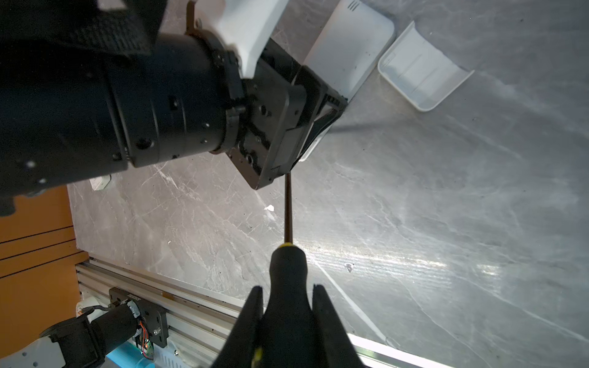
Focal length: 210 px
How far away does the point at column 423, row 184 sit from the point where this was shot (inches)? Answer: It's roughly 6.7 in from the lens.
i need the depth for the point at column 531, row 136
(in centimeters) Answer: Maybe 13.8 cm.
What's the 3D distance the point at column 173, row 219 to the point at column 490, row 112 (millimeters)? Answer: ~396 mm
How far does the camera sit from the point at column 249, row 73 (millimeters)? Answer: The depth is 101 mm.
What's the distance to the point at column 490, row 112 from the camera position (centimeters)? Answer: It's 14.5 cm away.
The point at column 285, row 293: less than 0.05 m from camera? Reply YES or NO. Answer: NO
